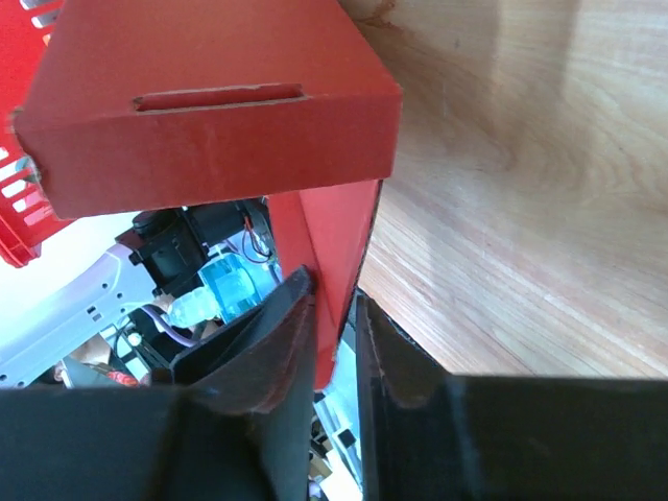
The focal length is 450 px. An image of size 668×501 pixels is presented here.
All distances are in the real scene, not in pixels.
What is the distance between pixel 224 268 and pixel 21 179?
1.628 ft

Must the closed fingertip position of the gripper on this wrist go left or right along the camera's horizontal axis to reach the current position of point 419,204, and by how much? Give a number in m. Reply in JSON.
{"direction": "right", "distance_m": 0.043}

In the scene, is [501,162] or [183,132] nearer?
[183,132]

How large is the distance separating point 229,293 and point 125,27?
32.08 inches

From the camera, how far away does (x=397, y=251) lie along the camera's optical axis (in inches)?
9.71

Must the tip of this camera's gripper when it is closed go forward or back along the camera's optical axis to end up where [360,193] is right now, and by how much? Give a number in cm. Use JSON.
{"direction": "back", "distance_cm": 2.2}

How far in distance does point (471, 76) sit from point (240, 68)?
71 millimetres

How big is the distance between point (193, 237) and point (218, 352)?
13.27 inches

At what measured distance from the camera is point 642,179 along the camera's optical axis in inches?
4.06

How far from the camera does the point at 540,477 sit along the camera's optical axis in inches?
1.18

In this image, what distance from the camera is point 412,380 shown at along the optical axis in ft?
0.25

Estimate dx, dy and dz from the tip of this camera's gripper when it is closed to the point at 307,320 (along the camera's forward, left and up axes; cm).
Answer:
(-3.5, 0.1, -0.1)

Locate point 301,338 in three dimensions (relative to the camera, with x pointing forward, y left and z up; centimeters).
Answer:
(10.1, 0.7, -2.0)

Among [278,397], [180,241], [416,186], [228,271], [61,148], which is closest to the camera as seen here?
[278,397]

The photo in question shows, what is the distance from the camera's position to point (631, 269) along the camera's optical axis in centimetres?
11.9

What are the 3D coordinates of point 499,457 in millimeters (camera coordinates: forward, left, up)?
(31, -11, -14)

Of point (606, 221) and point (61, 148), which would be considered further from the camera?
point (606, 221)

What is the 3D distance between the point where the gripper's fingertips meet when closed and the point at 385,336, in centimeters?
5.1

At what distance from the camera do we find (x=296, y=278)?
19.2 centimetres

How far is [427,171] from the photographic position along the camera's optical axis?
0.595ft

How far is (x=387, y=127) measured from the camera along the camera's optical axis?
0.331 ft

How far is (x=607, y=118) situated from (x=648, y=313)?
56 millimetres

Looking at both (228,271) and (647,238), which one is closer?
(647,238)

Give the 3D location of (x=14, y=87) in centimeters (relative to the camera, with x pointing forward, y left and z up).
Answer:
(38.0, 27.4, 14.0)

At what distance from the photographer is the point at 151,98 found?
9.4cm

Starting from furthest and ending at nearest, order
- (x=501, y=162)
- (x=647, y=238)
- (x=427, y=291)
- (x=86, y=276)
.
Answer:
(x=86, y=276) > (x=427, y=291) > (x=501, y=162) > (x=647, y=238)

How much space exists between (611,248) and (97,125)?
0.423 feet
